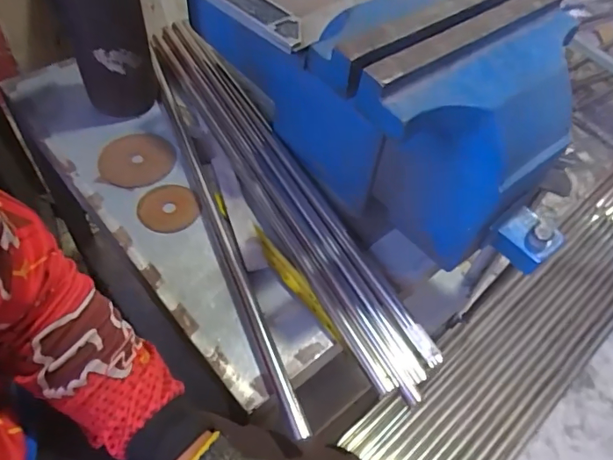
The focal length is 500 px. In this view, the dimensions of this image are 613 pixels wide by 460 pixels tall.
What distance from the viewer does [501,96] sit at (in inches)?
15.48

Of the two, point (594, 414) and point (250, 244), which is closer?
point (250, 244)

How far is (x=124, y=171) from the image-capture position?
62.2 cm

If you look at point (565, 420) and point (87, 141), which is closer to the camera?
point (87, 141)

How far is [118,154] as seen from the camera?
0.639 meters

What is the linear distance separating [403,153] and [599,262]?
99.2 centimetres

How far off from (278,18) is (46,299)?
1.125ft

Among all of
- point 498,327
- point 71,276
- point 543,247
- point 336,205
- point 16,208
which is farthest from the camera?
point 498,327

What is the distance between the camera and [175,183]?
616mm

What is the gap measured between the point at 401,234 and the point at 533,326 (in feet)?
2.296

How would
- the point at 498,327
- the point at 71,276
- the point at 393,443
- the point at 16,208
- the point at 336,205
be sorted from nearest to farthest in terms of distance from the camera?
the point at 16,208
the point at 71,276
the point at 336,205
the point at 393,443
the point at 498,327

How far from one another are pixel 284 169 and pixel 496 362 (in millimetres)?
702

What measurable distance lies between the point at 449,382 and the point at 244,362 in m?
0.657

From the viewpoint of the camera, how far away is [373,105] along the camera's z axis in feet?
1.242

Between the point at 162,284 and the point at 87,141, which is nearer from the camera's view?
the point at 162,284

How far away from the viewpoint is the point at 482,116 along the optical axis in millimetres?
393

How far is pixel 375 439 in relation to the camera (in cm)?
94.0

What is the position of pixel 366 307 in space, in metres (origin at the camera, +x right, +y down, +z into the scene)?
(0.064, 0.082, 0.524)

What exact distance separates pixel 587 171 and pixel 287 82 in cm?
116.7

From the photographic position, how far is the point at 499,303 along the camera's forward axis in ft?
3.669

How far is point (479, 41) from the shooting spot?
414mm

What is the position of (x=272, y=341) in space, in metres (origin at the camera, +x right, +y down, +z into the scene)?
(-0.034, 0.113, 0.500)

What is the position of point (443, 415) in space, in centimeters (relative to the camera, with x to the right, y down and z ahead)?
(26.9, 36.6, 97.7)
